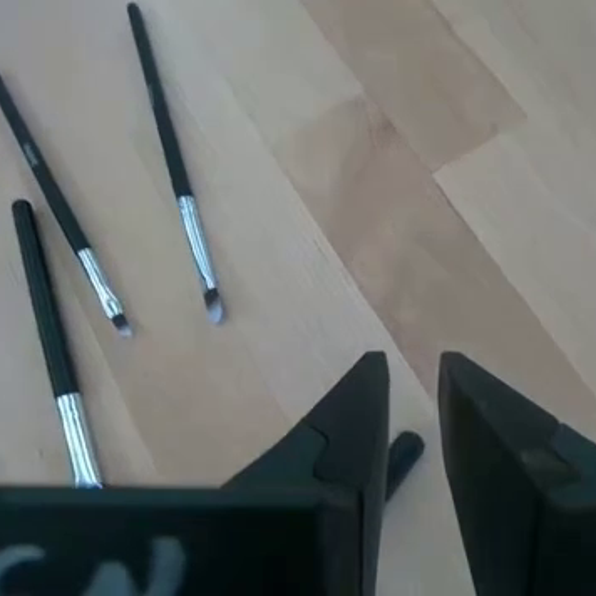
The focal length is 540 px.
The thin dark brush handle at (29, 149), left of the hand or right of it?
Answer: Left
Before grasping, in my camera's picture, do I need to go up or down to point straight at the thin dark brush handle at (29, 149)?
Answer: Up
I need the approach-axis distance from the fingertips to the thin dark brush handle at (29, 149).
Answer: 0.135 m
